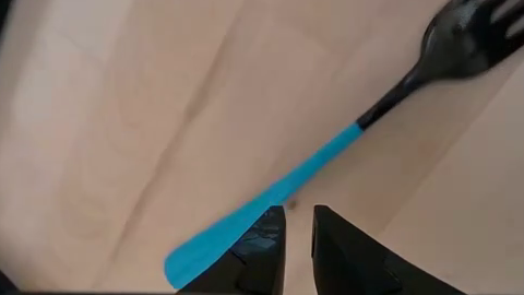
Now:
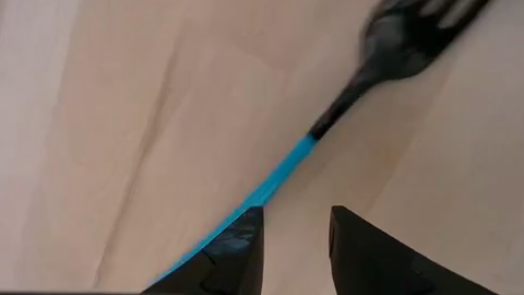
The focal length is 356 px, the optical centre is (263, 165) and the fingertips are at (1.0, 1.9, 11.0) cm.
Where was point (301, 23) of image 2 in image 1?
[364, 16]
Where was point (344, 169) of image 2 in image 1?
[381, 164]
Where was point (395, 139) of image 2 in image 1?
[439, 138]
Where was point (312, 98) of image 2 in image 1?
[362, 91]
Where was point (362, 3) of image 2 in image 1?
[429, 2]
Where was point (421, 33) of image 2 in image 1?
[486, 38]
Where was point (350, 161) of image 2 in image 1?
[389, 156]
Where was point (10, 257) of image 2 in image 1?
[33, 215]
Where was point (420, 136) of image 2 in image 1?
[466, 137]
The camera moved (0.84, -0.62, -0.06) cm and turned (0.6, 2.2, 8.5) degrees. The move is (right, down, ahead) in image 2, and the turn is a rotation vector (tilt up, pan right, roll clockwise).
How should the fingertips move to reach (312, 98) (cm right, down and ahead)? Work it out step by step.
Match in image 1: (362, 91)
Lens distortion: small
Without the rotation = (362, 91) rotated by (-0.6, -2.2, -8.5) degrees = (336, 83)
Parallax in x = 336 - 312 = 24 px
Pixels from centre = 336 - 263 = 73 px
Depth = (focal length × move right - pixels from centre × move ahead) / parallax = (356 × 0.84 - 73 × (-0.06)) / 24 = (299.04 - (-4.38)) / 24 = 303.42 / 24 = 12.6 cm
Right of the camera = (x - centre x) × depth / focal length = (312 - 263) × 12.6 / 356 = 1.7 cm
Down from the camera = (y - centre y) × depth / focal length = (98 - 165) × 12.6 / 356 = -2.4 cm
Offset = (right, down, depth) - fingertips = (1.7, -2.4, 12.6) - (1.0, 1.9, 11.0) = (0.7, -4.3, 1.6) cm
Between the fingers? no
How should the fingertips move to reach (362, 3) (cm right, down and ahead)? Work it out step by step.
Match in image 1: (429, 2)
Lens distortion: small
Without the rotation = (429, 2) rotated by (-0.6, -2.2, -8.5) degrees = (387, -12)
Parallax in x = 387 - 362 = 25 px
Pixels from centre = 387 - 263 = 124 px
Depth = (focal length × move right - pixels from centre × move ahead) / parallax = (356 × 0.84 - 124 × (-0.06)) / 25 = (299.04 - (-7.44)) / 25 = 306.48 / 25 = 12.3 cm
Right of the camera = (x - centre x) × depth / focal length = (362 - 263) × 12.3 / 356 = 3.4 cm
Down from the camera = (y - centre y) × depth / focal length = (3 - 165) × 12.3 / 356 = -5.6 cm
Offset = (right, down, depth) - fingertips = (3.4, -5.6, 12.3) - (1.0, 1.9, 11.0) = (2.4, -7.5, 1.3) cm
Between the fingers? no
